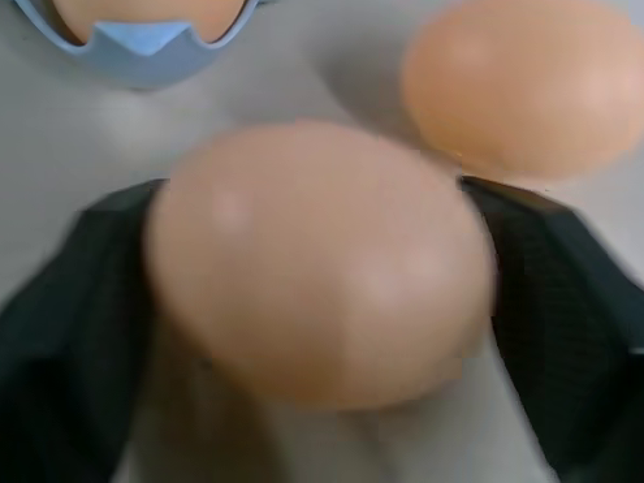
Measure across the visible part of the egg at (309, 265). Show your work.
True span: about 4.9 cm
Endpoints: (146, 265), (492, 265)
Apparent span = 492 - 146 = 346 px
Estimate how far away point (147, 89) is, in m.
0.127
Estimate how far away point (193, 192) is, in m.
0.072
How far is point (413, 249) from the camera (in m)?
0.066
